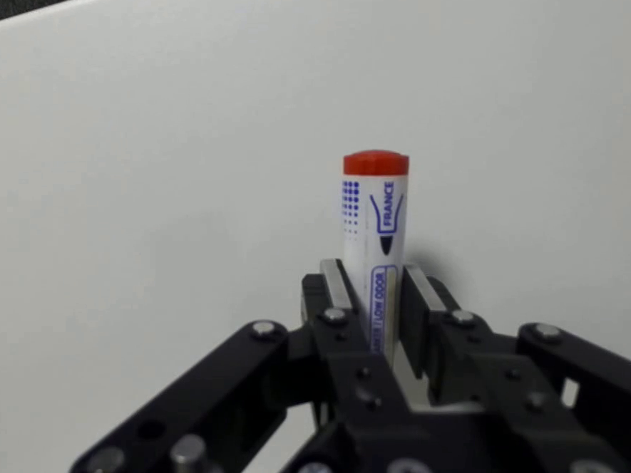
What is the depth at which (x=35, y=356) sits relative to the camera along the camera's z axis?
0.732 feet

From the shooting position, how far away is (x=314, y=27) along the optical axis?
7.88 inches

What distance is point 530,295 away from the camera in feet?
0.693

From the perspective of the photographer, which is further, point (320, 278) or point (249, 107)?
point (249, 107)

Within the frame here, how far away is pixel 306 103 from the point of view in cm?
20.4

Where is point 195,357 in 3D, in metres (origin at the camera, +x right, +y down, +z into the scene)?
(-0.052, 0.052, 0.220)

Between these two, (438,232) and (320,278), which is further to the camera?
(438,232)

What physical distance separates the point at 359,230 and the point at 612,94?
0.118 meters

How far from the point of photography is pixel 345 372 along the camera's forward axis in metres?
0.102

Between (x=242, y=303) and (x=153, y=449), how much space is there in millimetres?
131

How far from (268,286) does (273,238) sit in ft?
0.066

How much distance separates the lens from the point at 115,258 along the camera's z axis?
215 mm

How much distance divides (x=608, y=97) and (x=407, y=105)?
73mm

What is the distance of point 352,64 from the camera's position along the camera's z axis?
202mm

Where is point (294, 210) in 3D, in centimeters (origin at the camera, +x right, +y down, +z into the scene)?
(-0.9, -1.0, 21.0)

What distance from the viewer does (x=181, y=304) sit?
21.7 cm

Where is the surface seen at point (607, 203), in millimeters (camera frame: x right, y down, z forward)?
(110, -13, 206)

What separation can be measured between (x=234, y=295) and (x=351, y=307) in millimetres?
88

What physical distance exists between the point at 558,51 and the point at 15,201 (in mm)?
223

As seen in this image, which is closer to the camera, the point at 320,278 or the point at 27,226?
the point at 320,278

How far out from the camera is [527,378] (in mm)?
102
